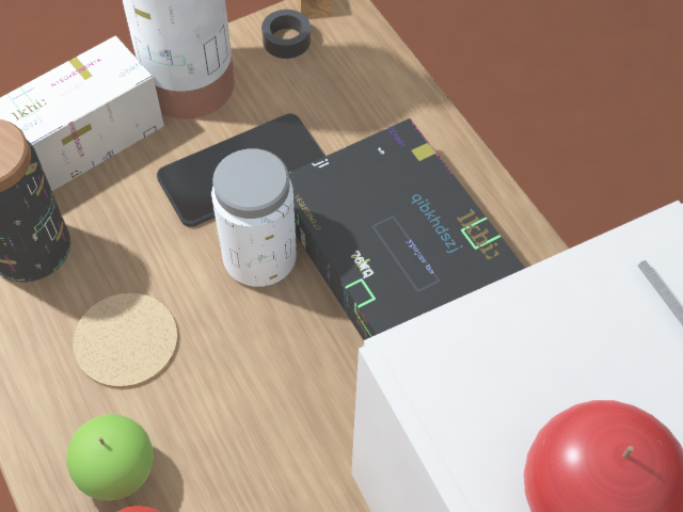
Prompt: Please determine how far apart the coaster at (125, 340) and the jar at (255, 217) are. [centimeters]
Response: 16.2

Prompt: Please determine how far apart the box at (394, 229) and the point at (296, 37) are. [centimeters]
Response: 25.5

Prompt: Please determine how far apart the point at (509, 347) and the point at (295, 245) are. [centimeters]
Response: 30.0

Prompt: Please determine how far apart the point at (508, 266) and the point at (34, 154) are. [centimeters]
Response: 38.7

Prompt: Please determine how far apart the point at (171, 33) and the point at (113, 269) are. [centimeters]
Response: 20.8

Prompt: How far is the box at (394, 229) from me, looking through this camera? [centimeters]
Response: 84.5

